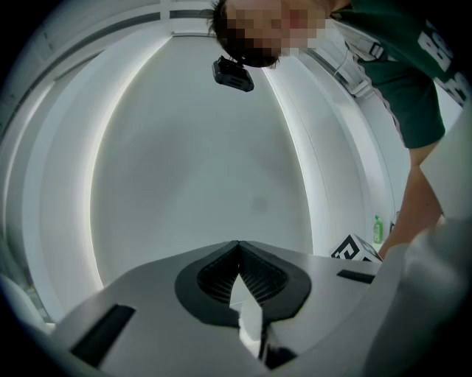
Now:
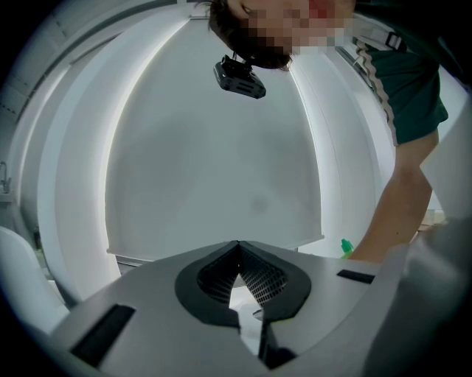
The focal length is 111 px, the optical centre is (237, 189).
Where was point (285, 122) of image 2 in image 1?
[272, 159]
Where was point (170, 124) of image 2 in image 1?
[148, 172]
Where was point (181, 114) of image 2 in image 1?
[159, 160]
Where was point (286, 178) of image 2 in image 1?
[276, 222]
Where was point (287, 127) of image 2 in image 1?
[275, 164]
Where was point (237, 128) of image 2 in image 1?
[221, 173]
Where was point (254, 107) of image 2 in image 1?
[239, 145]
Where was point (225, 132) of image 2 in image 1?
[208, 180]
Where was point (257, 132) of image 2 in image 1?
[243, 176]
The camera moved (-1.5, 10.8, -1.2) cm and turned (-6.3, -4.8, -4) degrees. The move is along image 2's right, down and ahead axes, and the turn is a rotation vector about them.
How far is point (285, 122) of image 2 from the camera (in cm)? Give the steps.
In image 1: (272, 159)
Lens distortion: too large to triangulate
Depth by eye ~ 34.4 cm
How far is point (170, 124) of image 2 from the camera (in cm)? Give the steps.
In image 1: (148, 172)
Lens distortion: too large to triangulate
Depth by eye ~ 28.3 cm
